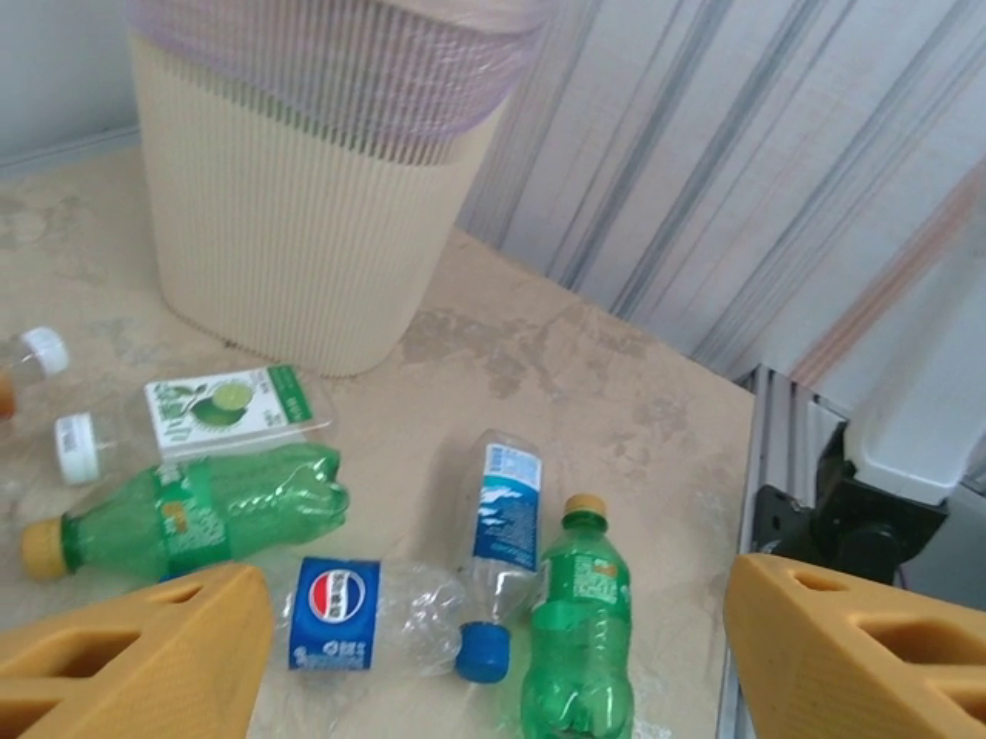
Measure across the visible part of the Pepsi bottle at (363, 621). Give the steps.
True size ≈ 5.2 cm
Edge pixels: (360, 670), (368, 563)
Apparent size = √((368 - 360)² + (670 - 563)²) = 107 px
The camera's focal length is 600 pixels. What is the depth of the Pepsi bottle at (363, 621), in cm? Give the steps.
Depth = focal length × true size / apparent size = 600 × 5.2 / 107 = 29.2 cm
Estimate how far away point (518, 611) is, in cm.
36.6
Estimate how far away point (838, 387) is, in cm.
70.2
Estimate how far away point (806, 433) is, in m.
0.652
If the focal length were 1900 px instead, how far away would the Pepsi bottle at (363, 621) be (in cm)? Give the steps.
Depth = focal length × true size / apparent size = 1900 × 5.2 / 107 = 92.3 cm
